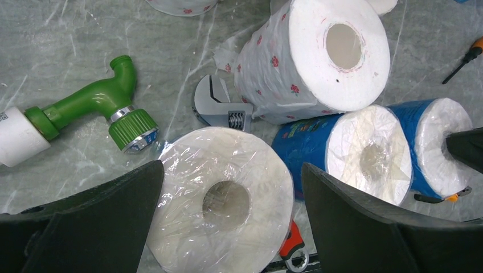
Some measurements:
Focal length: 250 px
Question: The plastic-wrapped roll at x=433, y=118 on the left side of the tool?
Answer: No.

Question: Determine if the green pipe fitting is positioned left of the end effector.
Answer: Yes.

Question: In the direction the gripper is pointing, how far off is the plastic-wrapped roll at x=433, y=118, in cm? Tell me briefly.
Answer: 10.1 cm.

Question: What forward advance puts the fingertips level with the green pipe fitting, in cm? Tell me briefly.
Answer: Estimated 7.8 cm.

